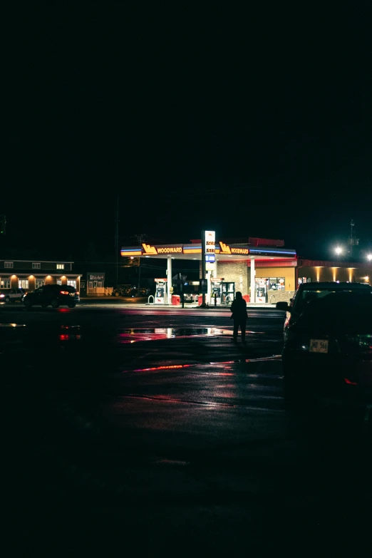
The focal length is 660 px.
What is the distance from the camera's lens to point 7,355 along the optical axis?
1741 centimetres

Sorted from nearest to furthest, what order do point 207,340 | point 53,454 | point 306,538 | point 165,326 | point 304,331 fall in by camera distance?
point 306,538 → point 53,454 → point 304,331 → point 207,340 → point 165,326

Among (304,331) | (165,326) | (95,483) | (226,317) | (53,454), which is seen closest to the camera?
(95,483)

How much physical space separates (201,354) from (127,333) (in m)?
8.04

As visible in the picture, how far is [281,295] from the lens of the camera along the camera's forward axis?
191ft

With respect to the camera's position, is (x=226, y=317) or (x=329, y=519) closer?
(x=329, y=519)

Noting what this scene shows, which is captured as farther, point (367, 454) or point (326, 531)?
point (367, 454)

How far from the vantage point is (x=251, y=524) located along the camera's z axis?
189 inches

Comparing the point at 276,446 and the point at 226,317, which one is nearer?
the point at 276,446

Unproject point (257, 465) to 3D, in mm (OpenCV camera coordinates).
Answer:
(702, 1829, 6480)

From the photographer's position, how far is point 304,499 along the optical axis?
5379 millimetres

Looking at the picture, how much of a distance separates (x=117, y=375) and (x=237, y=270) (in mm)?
50004

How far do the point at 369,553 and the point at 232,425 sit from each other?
4.25 m

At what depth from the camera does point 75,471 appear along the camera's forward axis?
246 inches

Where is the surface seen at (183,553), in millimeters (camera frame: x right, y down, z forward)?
(-16, 1787, 4309)

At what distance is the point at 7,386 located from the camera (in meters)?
11.9

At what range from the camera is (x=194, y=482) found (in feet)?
19.3

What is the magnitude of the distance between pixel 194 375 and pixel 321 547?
907 cm

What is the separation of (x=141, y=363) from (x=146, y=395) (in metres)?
4.64

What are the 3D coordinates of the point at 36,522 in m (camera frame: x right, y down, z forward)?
(-1.10, 1.80, 4.88)

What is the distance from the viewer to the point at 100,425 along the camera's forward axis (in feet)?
27.8

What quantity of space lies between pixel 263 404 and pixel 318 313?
1.71m

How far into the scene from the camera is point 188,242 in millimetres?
57406
